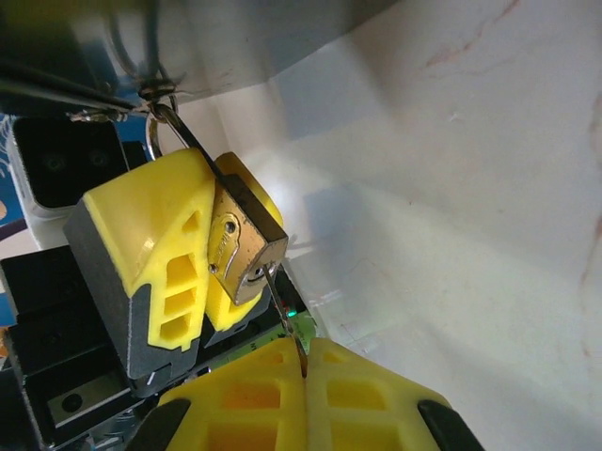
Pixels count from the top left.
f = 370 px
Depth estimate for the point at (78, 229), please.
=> About 115 mm
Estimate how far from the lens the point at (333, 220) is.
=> About 179 mm
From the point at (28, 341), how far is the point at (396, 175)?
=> About 133 mm
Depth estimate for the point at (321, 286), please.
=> About 263 mm
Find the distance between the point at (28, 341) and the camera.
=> About 125 mm
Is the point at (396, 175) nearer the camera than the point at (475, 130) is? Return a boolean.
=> False
